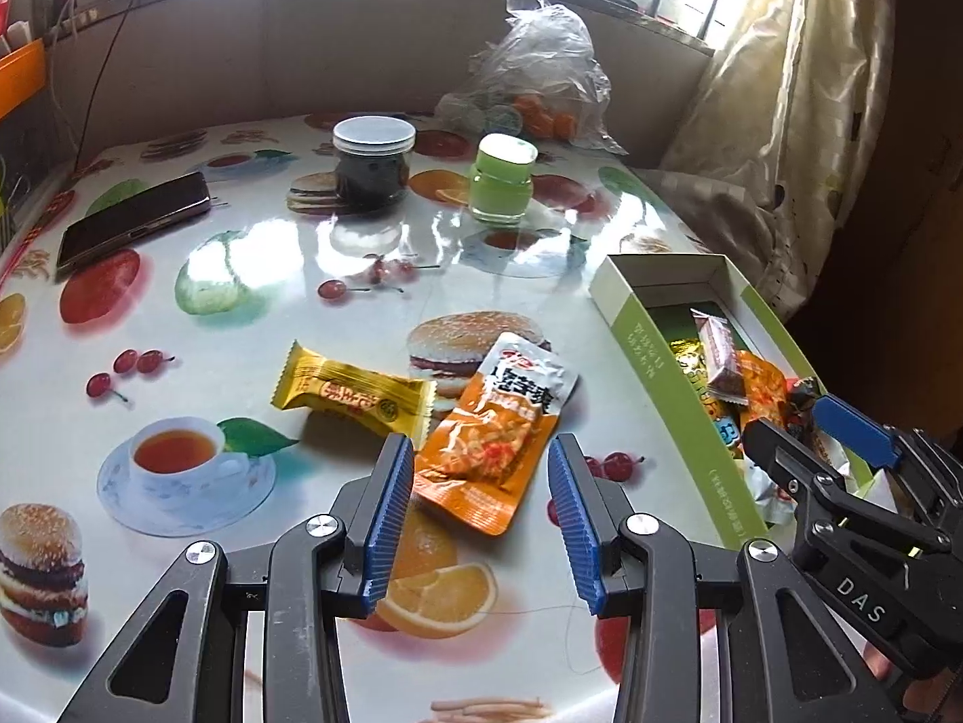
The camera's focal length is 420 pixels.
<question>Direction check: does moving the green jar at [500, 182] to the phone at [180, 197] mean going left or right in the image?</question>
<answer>left</answer>
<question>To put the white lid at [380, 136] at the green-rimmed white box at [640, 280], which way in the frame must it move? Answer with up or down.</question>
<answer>down</answer>
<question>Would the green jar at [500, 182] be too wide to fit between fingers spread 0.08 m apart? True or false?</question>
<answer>false</answer>
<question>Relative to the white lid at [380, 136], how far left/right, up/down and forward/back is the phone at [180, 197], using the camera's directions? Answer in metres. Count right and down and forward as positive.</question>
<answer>-0.186, +0.037, -0.014</answer>
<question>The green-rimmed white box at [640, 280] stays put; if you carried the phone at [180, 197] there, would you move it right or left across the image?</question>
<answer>right</answer>
